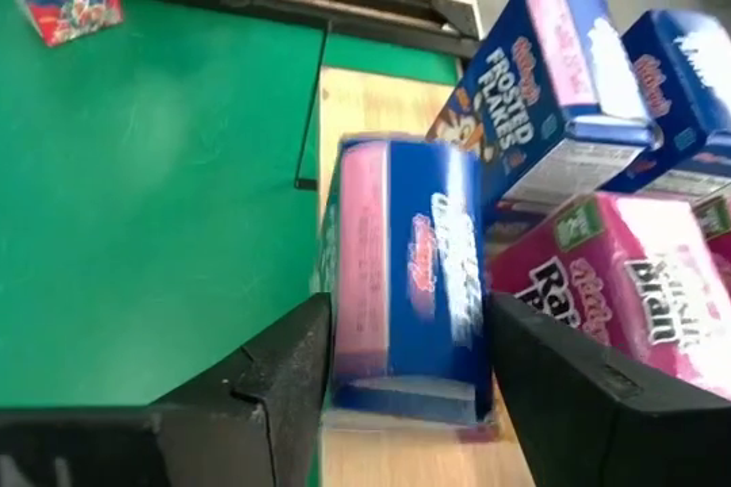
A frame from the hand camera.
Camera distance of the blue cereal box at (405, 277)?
Around 0.10 m

